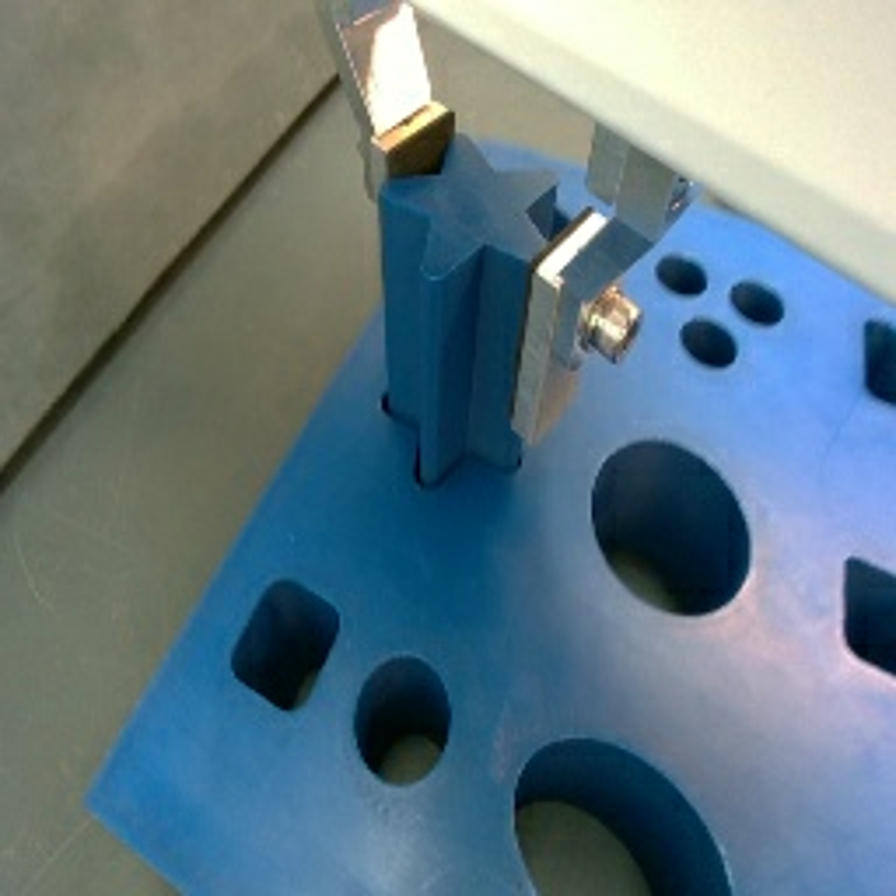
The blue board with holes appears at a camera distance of 14.0 cm.
